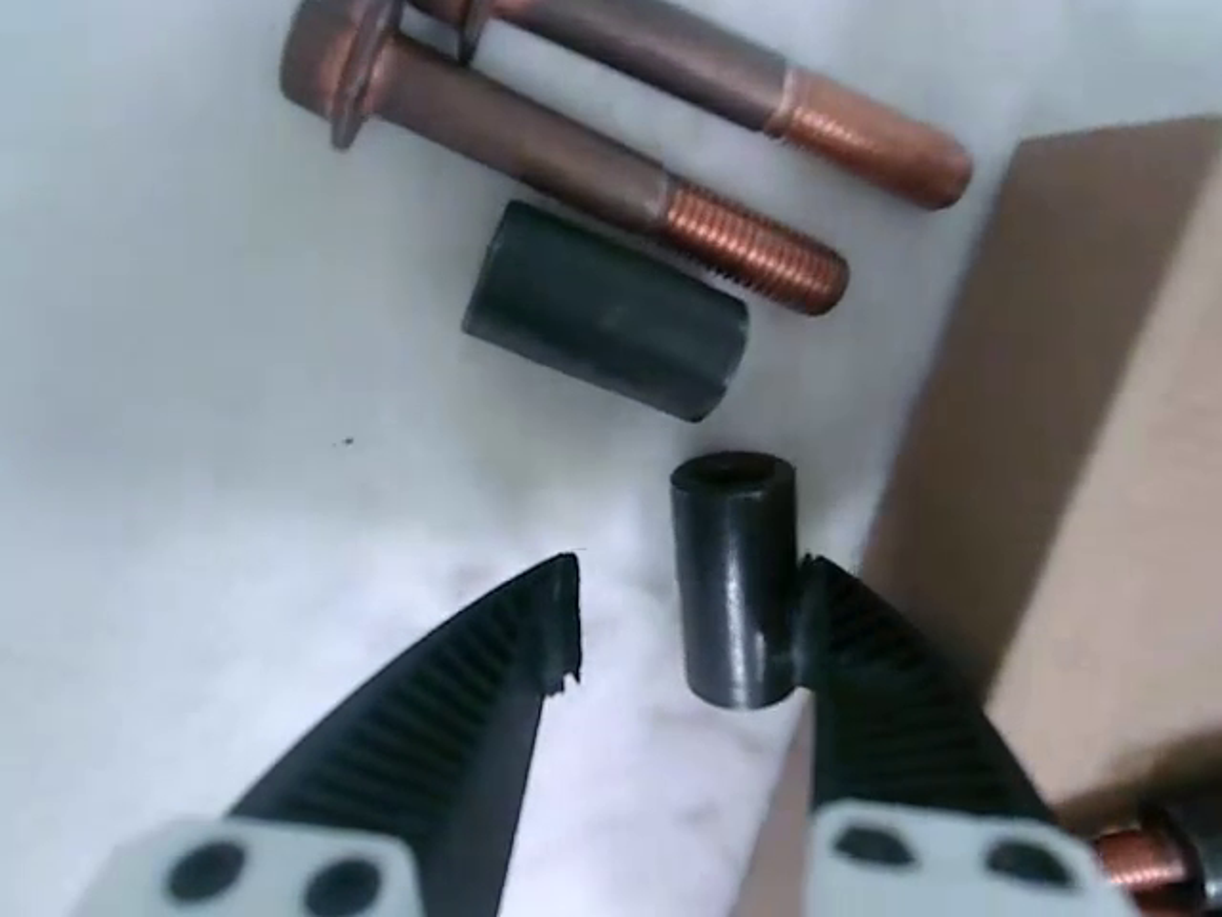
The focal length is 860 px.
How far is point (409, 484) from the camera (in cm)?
14.2
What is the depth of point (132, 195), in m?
0.12
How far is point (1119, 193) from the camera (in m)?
0.12
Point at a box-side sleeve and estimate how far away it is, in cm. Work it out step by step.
Location: (734, 602)
Edges: (731, 451), (744, 708)
Apparent size = sqrt((744 - 731)^2 + (708 - 451)^2) = 257 px
Real size ≈ 4.3 cm
Depth = focal length * real size / apparent size = 860 * 4.3 / 257 = 14.4 cm
